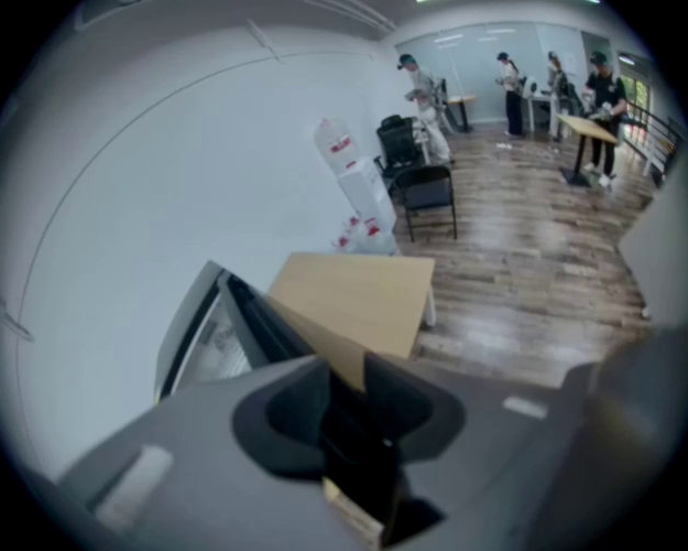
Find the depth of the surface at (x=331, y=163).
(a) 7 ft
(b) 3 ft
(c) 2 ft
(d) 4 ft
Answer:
(d) 4 ft
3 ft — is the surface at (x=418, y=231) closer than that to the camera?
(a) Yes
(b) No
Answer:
(b) No
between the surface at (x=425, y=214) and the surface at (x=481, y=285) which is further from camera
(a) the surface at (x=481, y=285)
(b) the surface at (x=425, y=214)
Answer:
(b) the surface at (x=425, y=214)
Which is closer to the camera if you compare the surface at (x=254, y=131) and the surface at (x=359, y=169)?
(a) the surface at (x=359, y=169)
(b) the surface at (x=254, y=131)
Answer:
(b) the surface at (x=254, y=131)
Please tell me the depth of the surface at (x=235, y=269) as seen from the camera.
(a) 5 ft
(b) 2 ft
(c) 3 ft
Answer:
(c) 3 ft
